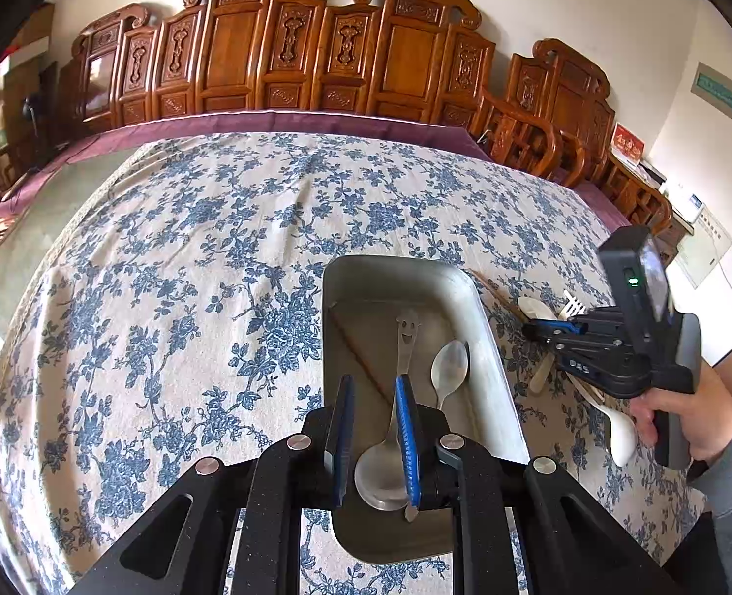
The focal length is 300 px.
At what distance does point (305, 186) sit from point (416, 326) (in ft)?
0.827

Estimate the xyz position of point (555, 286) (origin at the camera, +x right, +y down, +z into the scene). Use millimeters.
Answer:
(252, -17, 347)

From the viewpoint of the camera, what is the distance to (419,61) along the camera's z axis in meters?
0.912

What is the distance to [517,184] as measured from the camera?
1.807 feet

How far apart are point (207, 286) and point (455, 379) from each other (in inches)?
9.25

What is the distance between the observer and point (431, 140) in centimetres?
91.4

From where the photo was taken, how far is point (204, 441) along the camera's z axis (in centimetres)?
17.2

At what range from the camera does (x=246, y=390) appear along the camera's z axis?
0.204 m

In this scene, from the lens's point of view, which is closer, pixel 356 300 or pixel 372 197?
pixel 356 300

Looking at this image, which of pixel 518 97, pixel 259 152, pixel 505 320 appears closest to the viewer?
pixel 505 320

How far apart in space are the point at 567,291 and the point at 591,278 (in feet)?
0.334

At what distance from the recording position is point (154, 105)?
85.2cm

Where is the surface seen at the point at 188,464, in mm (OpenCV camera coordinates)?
(-124, 113, 159)

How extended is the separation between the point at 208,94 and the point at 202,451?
4.221 feet

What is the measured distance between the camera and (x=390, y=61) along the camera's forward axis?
0.912 m

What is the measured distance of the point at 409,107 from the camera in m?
1.033

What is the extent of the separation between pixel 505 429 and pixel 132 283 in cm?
35.8

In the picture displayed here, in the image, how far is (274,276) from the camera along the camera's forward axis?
277mm

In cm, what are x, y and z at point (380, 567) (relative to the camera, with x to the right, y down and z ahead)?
(0.7, 17.2, 13.6)

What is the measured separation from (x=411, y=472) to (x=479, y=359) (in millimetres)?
166

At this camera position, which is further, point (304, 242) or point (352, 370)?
point (304, 242)

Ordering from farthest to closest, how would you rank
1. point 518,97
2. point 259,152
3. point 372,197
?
point 518,97
point 259,152
point 372,197

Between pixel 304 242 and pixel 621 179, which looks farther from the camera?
pixel 621 179
